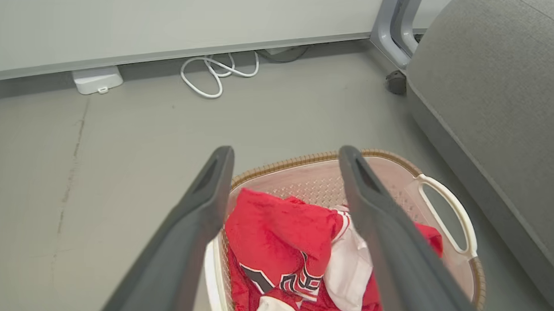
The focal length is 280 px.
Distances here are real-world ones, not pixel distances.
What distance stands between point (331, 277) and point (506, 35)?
1.360 ft

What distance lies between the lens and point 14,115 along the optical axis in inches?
23.23

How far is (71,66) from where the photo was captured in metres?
0.589

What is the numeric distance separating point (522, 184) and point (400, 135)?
0.935ft

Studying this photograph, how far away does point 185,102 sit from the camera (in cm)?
64.4

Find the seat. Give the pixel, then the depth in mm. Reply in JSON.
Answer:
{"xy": [548, 108], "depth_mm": 313}

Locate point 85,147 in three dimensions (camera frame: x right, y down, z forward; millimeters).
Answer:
(-369, -17, 555)

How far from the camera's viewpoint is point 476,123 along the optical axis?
1.360 feet

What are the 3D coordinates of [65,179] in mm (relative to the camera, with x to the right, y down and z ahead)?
(-376, 43, 513)

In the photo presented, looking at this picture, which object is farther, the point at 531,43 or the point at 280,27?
the point at 280,27

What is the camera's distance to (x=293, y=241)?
1.060 feet

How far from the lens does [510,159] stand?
1.220 ft

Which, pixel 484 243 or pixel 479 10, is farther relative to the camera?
pixel 484 243

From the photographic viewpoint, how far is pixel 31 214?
0.472 meters

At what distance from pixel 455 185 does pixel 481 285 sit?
313mm

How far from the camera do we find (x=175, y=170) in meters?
0.539

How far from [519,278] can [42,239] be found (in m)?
0.779

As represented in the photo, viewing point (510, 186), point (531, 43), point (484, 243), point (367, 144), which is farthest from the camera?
point (367, 144)
